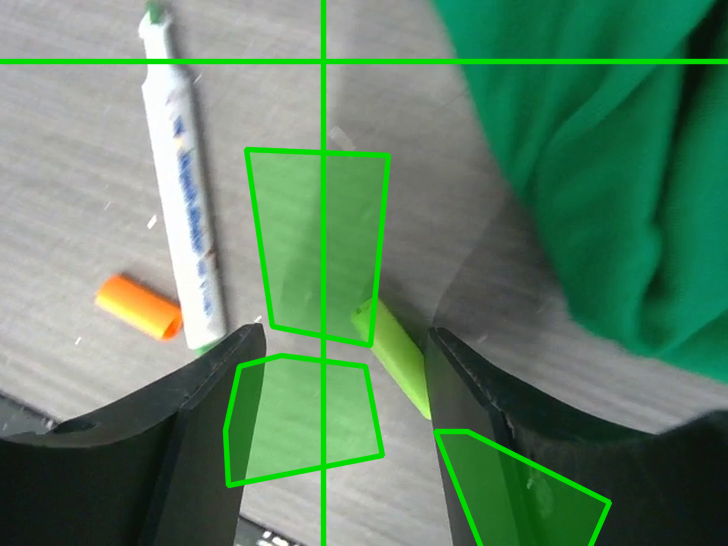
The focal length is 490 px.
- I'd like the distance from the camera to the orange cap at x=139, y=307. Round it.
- 18 cm
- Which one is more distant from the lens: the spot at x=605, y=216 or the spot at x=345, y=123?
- The spot at x=345, y=123
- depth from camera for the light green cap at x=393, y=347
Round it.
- 15 cm
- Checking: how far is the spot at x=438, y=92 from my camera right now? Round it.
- 12 cm
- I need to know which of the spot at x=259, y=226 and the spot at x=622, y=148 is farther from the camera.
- The spot at x=259, y=226
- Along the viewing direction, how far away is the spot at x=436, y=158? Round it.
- 13 cm
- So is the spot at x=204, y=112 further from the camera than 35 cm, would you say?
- No
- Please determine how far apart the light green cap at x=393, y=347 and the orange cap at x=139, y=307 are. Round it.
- 9 cm
